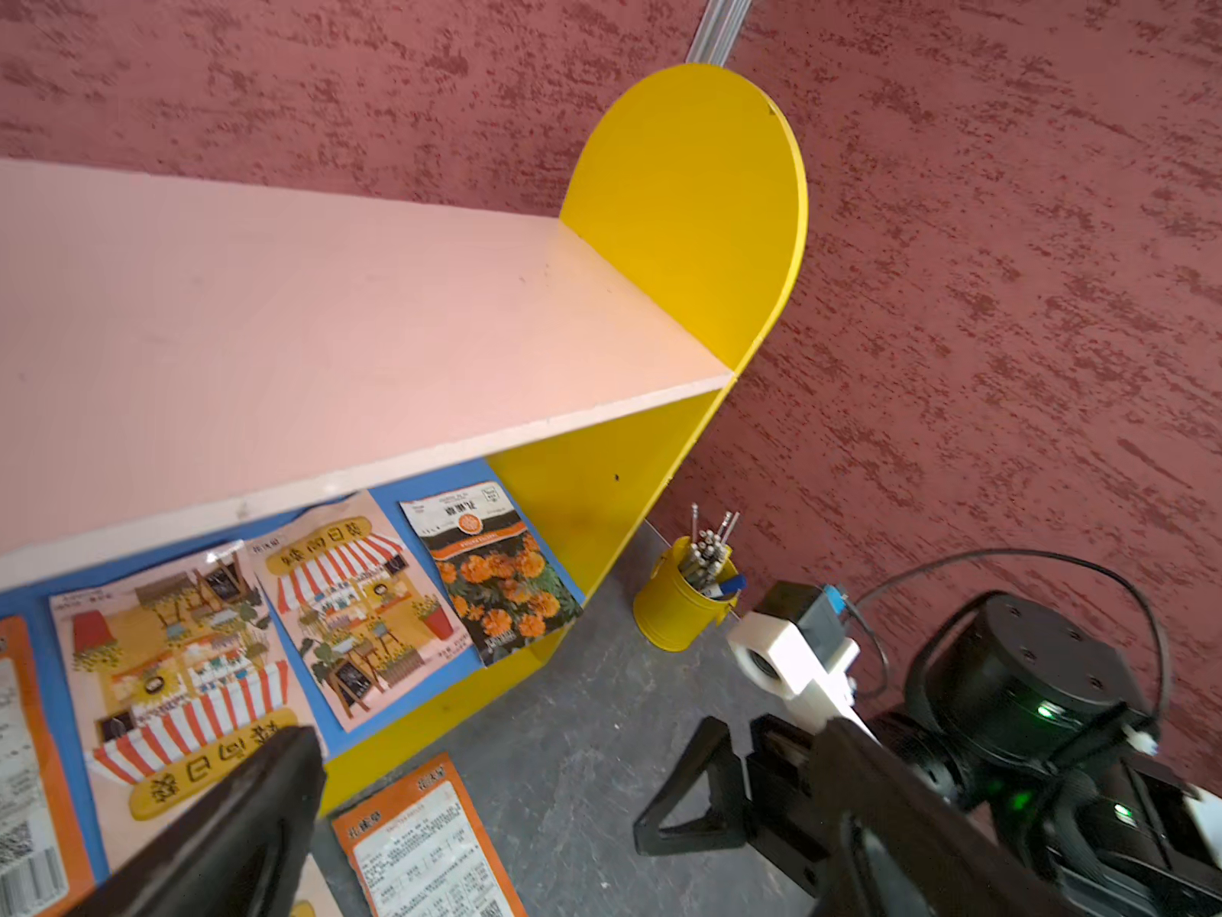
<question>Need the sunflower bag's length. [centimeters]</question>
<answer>16.7cm</answer>
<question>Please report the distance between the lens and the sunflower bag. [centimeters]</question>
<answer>47.2cm</answer>
